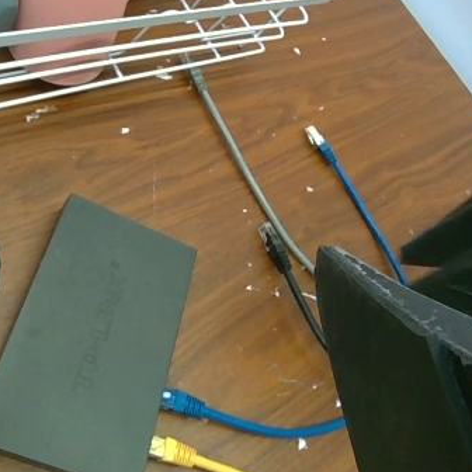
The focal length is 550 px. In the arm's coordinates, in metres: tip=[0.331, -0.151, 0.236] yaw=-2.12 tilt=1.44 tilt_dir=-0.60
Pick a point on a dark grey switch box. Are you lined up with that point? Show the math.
Dark grey switch box: pixel (70, 403)
Spot straight below the gripper: (22, 394)
Error right in the picture ≈ 0.028 m
Error up in the picture ≈ -0.003 m
Picture right, in the arm's axes = (cos(yaw), sin(yaw)) = (cos(-2.12), sin(-2.12)) = (-0.522, -0.853)
Picture up, in the arm's axes = (-sin(yaw), cos(yaw)) = (0.853, -0.522)
Move = error right × picture right + error up × picture up = 0.028 × (-0.522, -0.853) + (-0.003) × (0.853, -0.522) = (-0.017, -0.022) m
Goal = tip + move = (0.331, -0.151) + (-0.017, -0.022) = (0.314, -0.173) m
Length of the move = √((-0.017)² + (-0.022)²) = 0.028 m
Lined up (within 0.02 m)? 0.028 ≥ 0.02, so no
